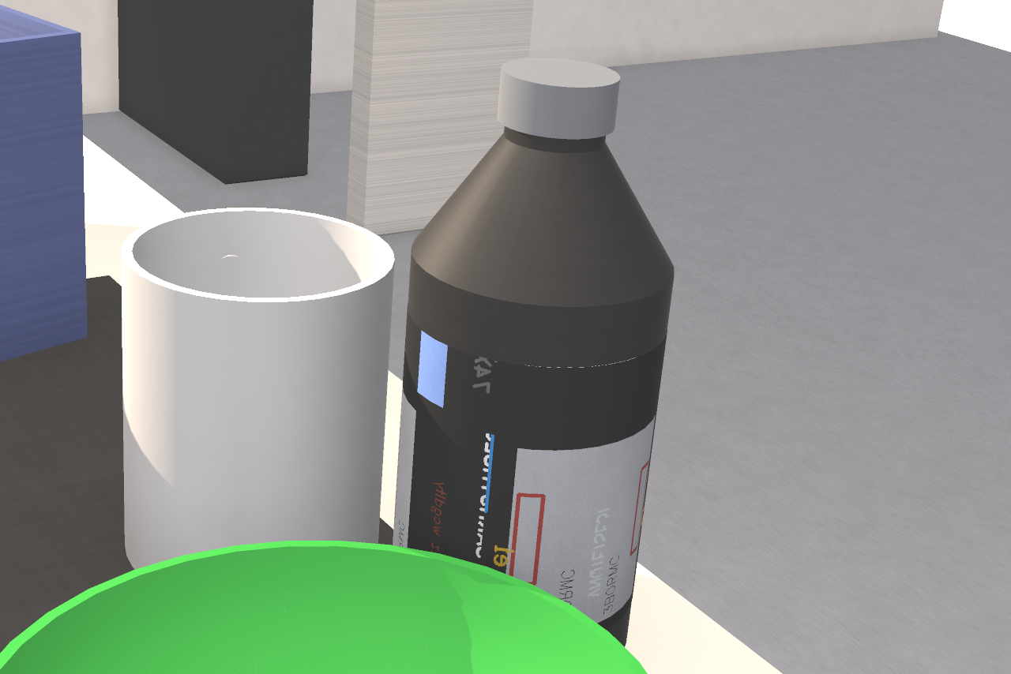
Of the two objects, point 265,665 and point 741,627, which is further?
point 741,627

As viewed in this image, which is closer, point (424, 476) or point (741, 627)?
point (424, 476)

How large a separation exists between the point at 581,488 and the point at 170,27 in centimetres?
336.0

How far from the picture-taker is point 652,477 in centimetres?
239.0

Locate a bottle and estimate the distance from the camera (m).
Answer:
(537, 352), 0.396 m

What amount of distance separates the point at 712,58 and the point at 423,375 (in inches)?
186.85

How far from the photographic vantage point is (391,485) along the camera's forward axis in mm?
541

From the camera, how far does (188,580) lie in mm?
409

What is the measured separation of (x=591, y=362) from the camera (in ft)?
1.311

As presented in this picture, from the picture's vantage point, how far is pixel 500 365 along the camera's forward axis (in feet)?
1.308

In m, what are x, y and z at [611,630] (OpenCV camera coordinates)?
(0.029, 0.081, 0.444)

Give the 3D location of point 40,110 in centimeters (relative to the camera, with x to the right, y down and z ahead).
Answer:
(-16.7, -8.2, 58.0)

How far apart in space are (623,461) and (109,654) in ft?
0.452

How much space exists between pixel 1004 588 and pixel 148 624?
1.950 meters

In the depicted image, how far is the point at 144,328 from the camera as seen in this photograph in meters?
0.441

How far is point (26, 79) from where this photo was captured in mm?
571

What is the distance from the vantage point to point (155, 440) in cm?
45.1

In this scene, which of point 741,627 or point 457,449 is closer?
point 457,449
